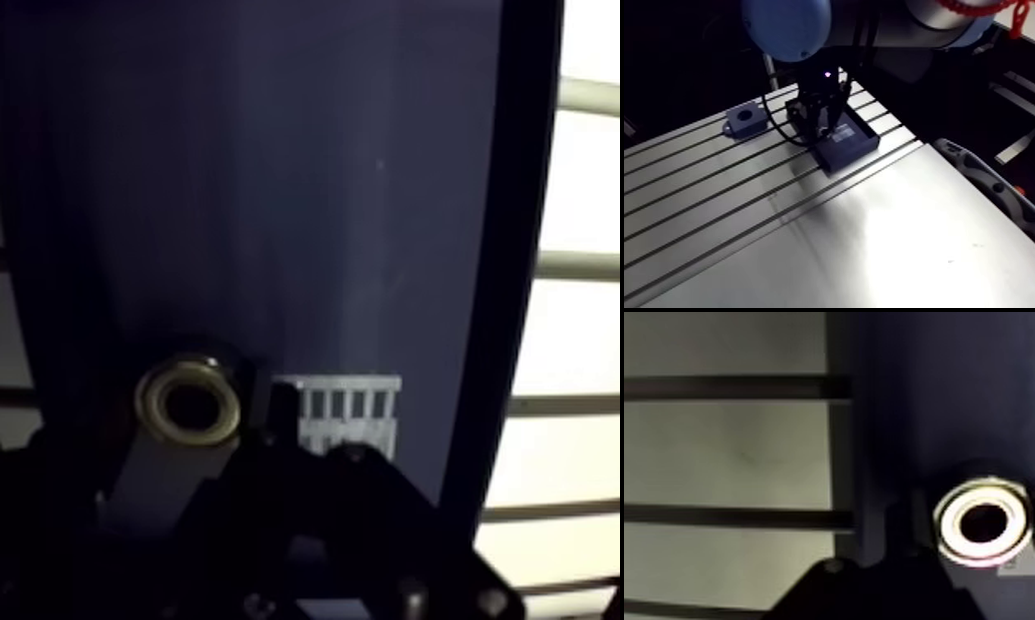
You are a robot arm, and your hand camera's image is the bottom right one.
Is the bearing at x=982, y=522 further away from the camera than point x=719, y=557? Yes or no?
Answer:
No.
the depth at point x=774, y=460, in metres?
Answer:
0.187
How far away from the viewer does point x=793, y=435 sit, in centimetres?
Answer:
18.2
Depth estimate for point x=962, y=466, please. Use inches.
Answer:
6.8
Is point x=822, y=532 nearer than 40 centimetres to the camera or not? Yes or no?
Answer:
Yes.
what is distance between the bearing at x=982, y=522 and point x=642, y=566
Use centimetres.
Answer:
13.4
